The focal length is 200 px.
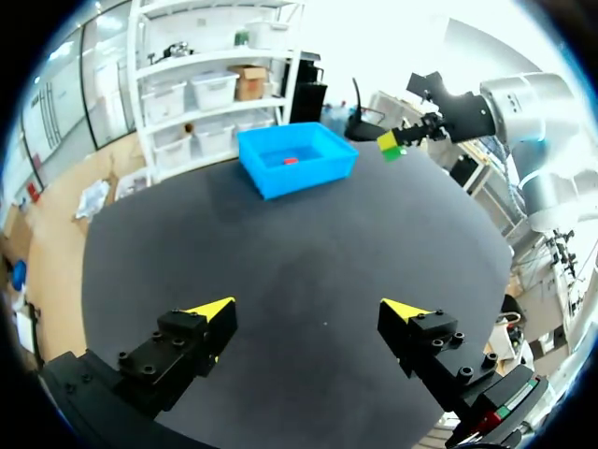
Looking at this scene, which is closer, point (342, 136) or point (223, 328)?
point (223, 328)

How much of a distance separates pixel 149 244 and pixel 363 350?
376mm

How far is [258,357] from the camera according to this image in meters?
0.204

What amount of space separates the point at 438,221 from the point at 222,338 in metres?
0.537

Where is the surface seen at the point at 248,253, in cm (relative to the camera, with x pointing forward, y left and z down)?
(29.3, 9.1, 3.7)

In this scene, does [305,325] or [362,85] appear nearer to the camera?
[305,325]

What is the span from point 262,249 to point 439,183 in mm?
641

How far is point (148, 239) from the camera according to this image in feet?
0.857

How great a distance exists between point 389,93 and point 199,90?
97.52 inches

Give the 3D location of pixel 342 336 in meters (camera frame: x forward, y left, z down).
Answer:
(0.239, -0.048, 0.147)

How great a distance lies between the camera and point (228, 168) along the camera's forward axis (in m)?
0.408

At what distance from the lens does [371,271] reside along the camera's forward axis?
1.024 ft

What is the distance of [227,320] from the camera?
9.3 centimetres

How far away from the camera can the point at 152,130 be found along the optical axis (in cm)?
85.6

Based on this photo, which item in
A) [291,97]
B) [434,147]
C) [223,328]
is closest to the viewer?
[223,328]

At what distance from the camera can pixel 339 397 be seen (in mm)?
183

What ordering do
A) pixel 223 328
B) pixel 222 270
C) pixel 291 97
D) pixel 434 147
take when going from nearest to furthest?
pixel 223 328 < pixel 222 270 < pixel 291 97 < pixel 434 147

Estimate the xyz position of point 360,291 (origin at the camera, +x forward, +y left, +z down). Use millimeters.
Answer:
(287, -81, 96)

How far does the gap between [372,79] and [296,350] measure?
286.7 centimetres

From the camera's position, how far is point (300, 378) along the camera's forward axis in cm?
19.6

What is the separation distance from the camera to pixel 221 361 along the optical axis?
0.190 meters

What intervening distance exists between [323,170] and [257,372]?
375 mm

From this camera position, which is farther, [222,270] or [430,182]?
[430,182]
